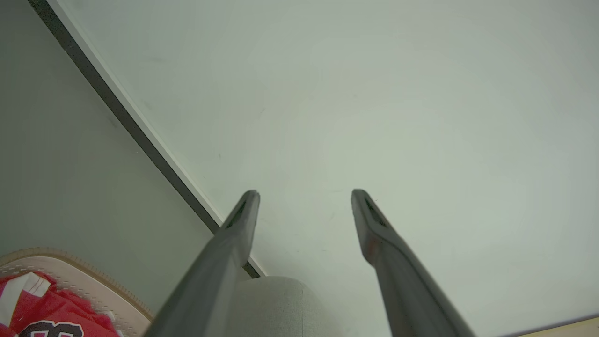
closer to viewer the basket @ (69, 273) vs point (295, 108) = The basket @ (69, 273).
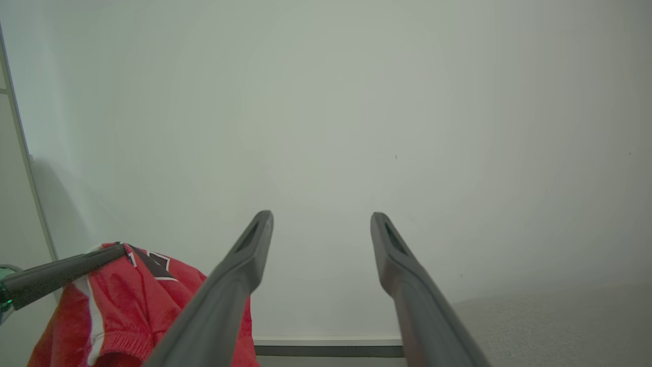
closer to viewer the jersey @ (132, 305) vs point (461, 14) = The jersey @ (132, 305).
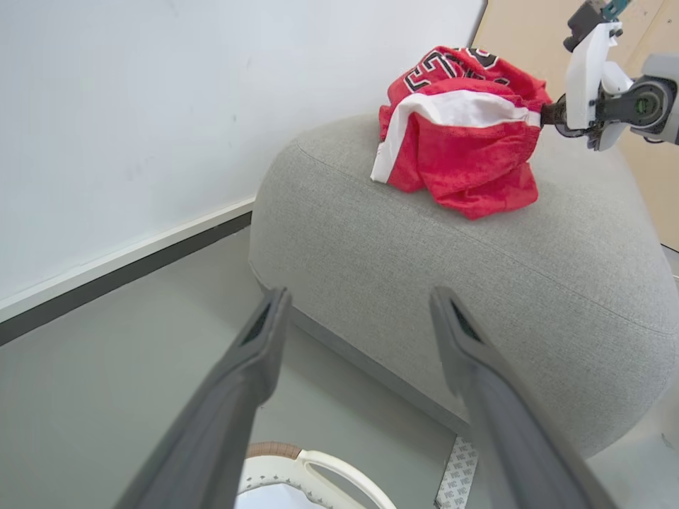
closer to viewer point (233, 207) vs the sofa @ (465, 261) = The sofa @ (465, 261).
